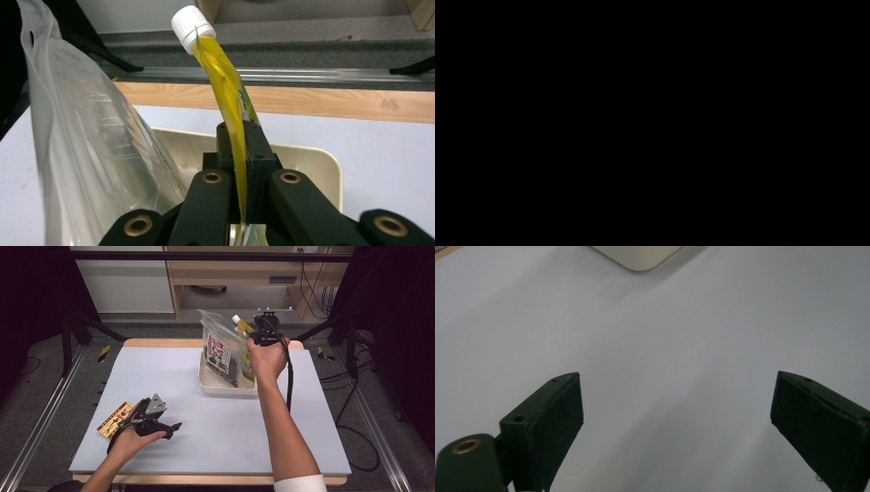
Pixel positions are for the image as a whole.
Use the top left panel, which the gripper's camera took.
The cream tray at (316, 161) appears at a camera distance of 9.6 inches.
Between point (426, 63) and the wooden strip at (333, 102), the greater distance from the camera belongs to point (426, 63).
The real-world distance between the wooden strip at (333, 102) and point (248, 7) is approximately 55.2 inches.
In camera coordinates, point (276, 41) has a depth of 53.2 inches.
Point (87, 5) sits 55.5 inches from the camera.
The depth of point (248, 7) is 62.1 inches.
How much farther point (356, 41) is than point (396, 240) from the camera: 46.8 inches.
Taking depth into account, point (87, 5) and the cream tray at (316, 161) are 64.7 inches apart.
